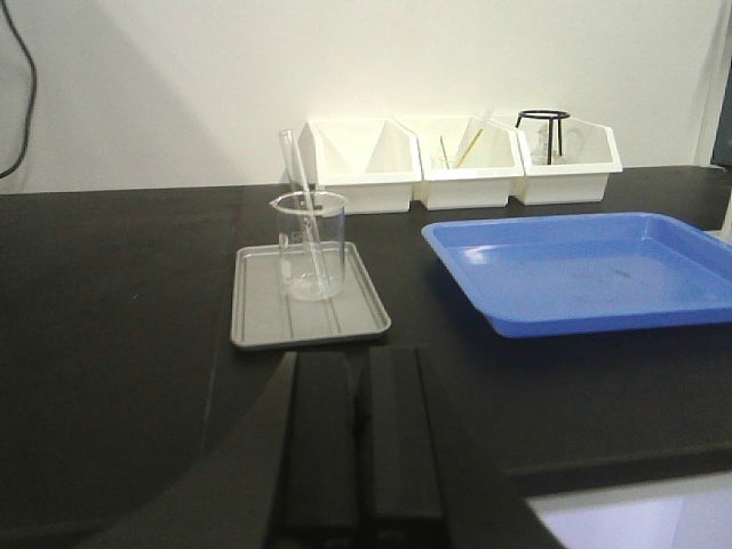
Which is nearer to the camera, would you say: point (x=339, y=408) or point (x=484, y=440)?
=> point (x=339, y=408)
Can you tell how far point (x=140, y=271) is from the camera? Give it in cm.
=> approx. 66.2 centimetres
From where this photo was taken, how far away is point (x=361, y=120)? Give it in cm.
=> approx. 101.3 centimetres
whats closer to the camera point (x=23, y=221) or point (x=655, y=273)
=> point (x=655, y=273)
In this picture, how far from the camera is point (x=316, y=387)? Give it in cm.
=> approx. 10.3 centimetres
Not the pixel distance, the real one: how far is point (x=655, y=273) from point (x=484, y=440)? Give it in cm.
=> approx. 36.7 centimetres
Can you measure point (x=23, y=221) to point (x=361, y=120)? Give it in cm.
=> approx. 56.6 centimetres
